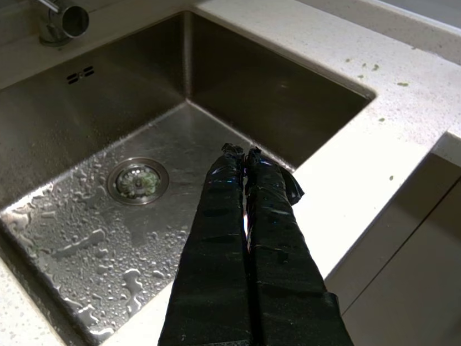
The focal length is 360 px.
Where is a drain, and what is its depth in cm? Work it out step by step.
Location: (137, 182)
Endpoints: (107, 181), (168, 181)
Size in pixels = 168 - 107 = 61 px
True size: about 11.4 cm
Distance = focal length * true size / size in pixels = 360 * 11.4 / 61 = 67.3 cm
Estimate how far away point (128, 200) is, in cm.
64.7
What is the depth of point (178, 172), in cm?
69.2
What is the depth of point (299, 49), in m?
0.580
